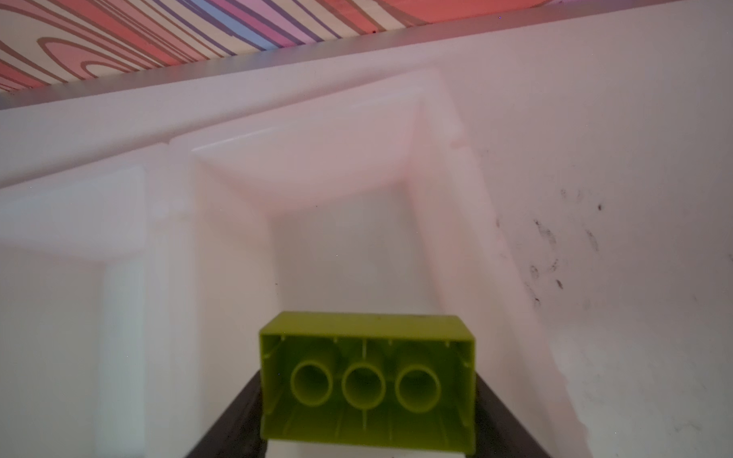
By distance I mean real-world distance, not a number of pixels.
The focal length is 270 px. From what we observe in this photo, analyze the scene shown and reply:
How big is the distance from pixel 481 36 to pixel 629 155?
0.133 metres

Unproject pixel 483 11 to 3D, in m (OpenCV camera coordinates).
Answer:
(0.104, -0.181, 0.244)

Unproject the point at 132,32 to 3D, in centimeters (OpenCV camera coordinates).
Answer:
(-20.3, -16.0, 22.9)

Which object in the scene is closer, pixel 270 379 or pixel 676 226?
pixel 270 379

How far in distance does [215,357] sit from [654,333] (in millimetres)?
222

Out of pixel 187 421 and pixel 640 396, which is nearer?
pixel 187 421

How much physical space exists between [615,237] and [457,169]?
137mm

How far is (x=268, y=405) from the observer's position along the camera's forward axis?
2.86 inches

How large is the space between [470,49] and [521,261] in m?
0.159

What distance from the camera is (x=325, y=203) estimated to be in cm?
17.8

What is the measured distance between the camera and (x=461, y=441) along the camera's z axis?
0.222 feet

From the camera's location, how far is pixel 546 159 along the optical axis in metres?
0.186

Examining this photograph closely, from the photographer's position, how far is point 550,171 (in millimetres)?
184

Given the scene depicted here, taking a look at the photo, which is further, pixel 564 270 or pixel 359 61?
pixel 359 61

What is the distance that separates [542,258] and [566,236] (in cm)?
2.1

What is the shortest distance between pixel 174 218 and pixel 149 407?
0.203ft

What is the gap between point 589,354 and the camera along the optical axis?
153 mm

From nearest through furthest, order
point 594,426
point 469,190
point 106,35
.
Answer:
point 469,190 < point 594,426 < point 106,35

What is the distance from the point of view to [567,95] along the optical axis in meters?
0.199

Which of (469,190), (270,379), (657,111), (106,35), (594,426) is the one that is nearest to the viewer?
(270,379)

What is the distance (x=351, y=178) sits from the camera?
166 millimetres

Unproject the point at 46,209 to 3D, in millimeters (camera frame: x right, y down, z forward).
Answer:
(-150, -9, 122)

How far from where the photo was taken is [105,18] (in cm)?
21.8
